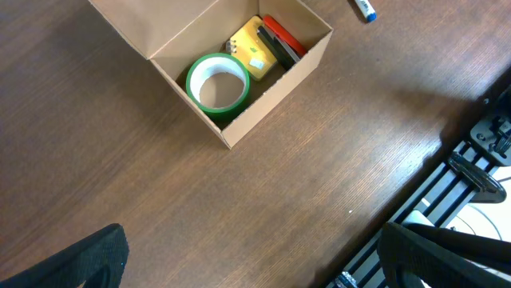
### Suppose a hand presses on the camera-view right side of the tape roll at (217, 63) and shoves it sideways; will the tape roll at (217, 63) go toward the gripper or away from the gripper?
away from the gripper

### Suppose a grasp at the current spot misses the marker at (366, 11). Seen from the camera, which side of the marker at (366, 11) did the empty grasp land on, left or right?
left

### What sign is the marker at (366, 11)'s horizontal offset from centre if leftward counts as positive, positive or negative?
negative

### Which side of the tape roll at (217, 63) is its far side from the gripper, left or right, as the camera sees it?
left

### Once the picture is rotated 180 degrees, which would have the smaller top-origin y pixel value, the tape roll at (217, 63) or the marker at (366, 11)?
the tape roll

